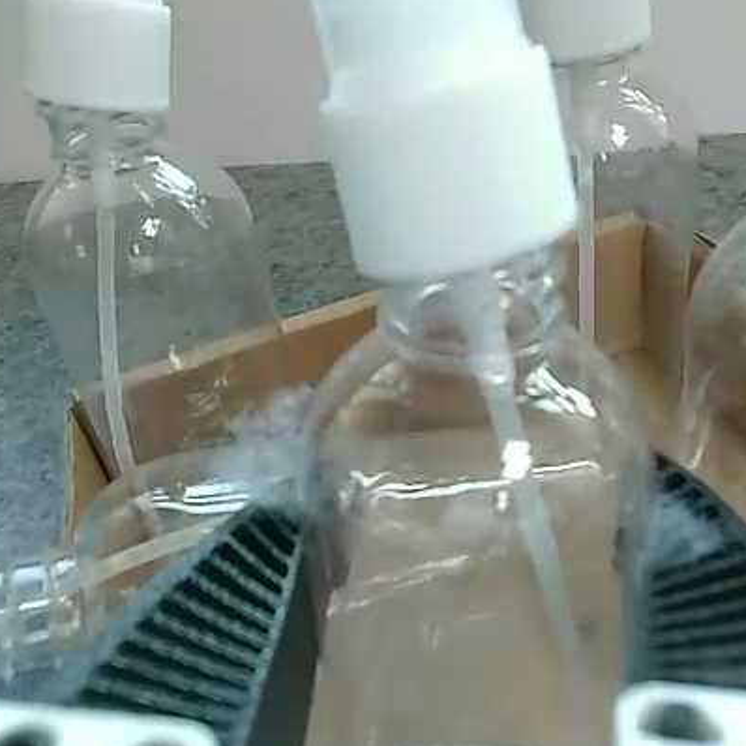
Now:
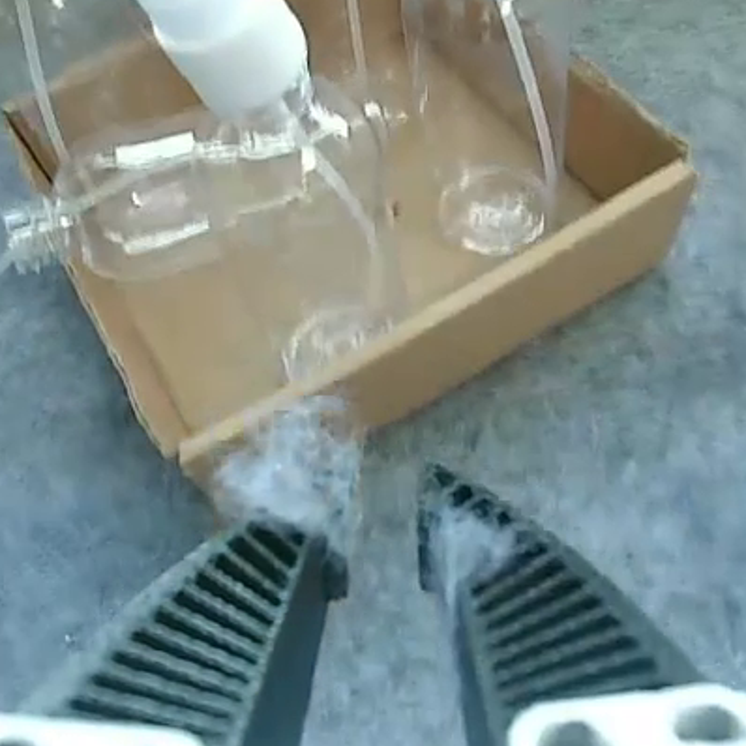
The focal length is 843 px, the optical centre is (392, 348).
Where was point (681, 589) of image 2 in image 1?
out of view
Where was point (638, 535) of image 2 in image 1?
out of view
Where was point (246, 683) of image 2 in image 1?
on the gripper
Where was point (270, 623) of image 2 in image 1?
on the gripper
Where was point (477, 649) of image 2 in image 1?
on the gripper
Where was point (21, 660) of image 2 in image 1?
out of view
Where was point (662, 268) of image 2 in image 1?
out of view
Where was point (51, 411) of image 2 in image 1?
out of view
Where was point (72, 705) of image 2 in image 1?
on the gripper
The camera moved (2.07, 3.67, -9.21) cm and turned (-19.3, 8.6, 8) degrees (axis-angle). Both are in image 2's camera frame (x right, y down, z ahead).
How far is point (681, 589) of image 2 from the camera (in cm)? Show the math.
In image 1: out of view, so can't triangulate
Estimated depth ≈ 20.2 cm
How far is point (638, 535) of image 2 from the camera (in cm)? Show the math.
In image 1: out of view, so can't triangulate
Estimated depth ≈ 21.0 cm
